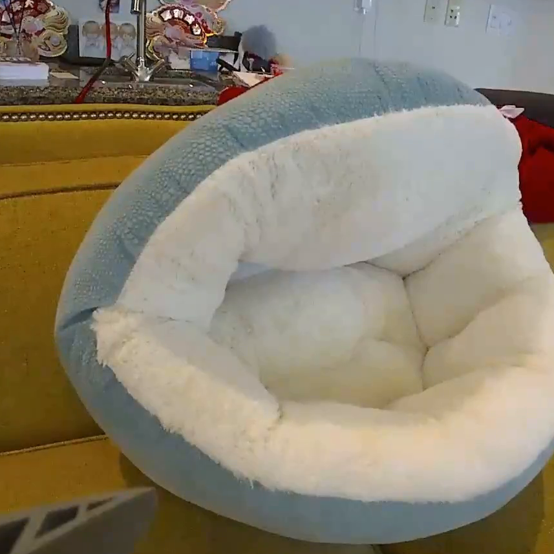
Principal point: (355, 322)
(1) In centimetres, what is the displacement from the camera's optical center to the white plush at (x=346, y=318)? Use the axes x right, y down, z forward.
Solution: -1.2, -0.5, 63.6
